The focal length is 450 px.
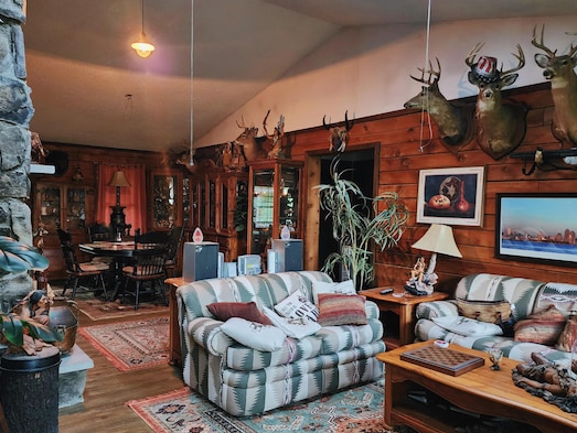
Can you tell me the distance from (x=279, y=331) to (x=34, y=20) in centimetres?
387

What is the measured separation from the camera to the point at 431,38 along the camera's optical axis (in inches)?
176

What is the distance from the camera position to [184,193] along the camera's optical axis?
857 cm

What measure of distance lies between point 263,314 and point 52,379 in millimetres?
1408

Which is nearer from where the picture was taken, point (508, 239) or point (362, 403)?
point (362, 403)

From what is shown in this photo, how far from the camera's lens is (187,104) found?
6810 mm

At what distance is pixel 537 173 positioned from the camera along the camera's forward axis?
12.3 feet

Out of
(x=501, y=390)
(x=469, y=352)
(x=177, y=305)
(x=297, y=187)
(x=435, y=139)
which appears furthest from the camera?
(x=297, y=187)

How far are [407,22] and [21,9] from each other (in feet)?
11.4

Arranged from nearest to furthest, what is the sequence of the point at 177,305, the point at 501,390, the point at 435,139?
the point at 501,390 < the point at 177,305 < the point at 435,139

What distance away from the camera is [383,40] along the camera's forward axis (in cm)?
495

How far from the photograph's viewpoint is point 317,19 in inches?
201

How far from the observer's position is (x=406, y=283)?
4.28 metres

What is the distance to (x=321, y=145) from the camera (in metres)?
5.69

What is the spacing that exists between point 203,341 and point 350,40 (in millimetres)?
3940

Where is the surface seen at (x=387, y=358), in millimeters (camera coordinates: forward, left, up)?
(2771, -612, -880)

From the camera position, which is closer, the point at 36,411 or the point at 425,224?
the point at 36,411

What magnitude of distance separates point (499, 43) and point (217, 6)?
2.66 metres

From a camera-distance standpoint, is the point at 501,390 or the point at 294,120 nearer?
the point at 501,390

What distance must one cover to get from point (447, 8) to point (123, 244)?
17.4 ft

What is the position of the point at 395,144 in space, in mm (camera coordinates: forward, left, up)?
(4831, -1124, 751)

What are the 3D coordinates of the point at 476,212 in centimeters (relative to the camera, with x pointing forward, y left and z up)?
(414, -169, 4)

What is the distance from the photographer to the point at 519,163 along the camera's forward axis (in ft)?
12.7
